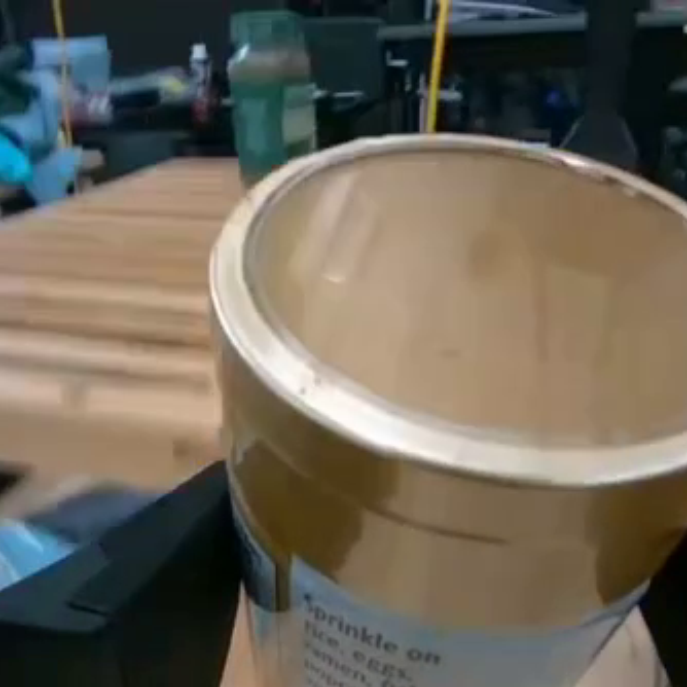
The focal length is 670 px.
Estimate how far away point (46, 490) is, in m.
0.448
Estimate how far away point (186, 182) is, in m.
0.534
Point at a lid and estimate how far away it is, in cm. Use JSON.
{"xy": [492, 307], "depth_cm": 10.5}
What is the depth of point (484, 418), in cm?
11.1
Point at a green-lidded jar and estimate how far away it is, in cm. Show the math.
Position in the image: (268, 62)
Edge pixels: (233, 99), (313, 92)
Size in pixels = √((313 − 233)² + (99 − 92)²) = 80 px
True size ≈ 5.3 cm
Distance from the camera = focal length × true size ÷ size in pixels = 670 × 5.3 ÷ 80 = 44.4 cm
